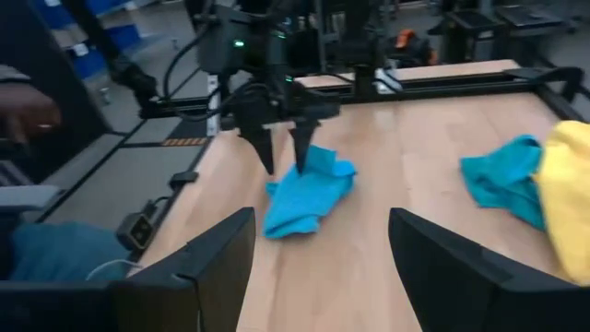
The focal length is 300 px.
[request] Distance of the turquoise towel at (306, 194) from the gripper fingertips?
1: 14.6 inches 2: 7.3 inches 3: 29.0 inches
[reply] 1: 14.6 inches
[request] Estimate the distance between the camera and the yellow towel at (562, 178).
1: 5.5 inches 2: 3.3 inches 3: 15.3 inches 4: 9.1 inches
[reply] 3: 15.3 inches
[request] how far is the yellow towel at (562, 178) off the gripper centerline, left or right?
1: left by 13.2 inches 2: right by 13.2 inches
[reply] 2: right by 13.2 inches
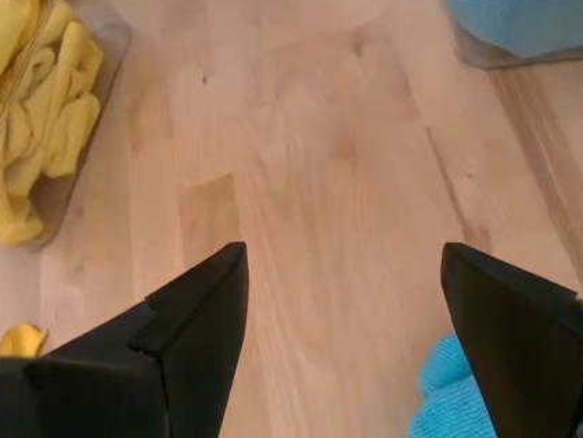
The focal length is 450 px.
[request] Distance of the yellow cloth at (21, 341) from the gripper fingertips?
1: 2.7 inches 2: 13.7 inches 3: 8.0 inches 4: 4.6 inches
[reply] 2: 13.7 inches
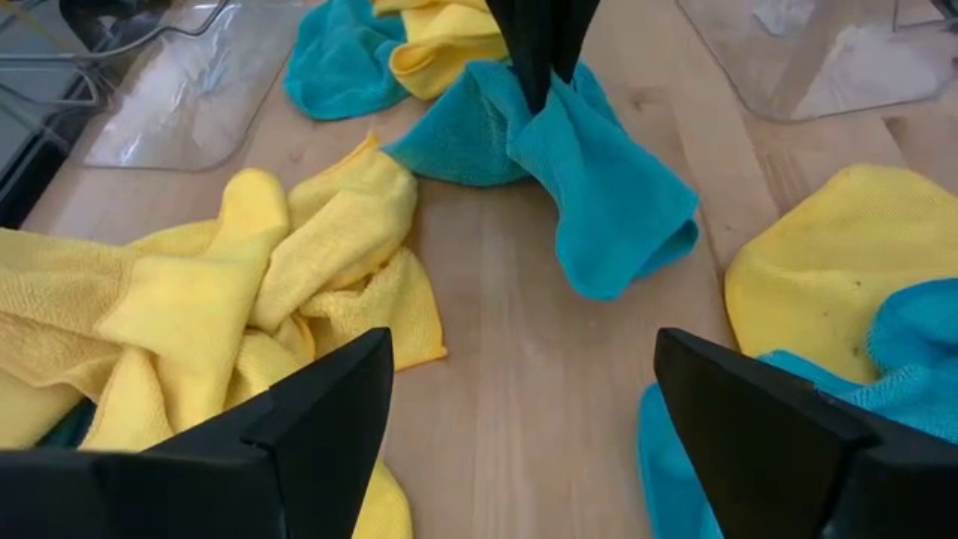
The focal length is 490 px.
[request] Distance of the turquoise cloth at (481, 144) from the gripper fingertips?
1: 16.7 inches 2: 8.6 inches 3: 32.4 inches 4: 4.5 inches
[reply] 2: 8.6 inches
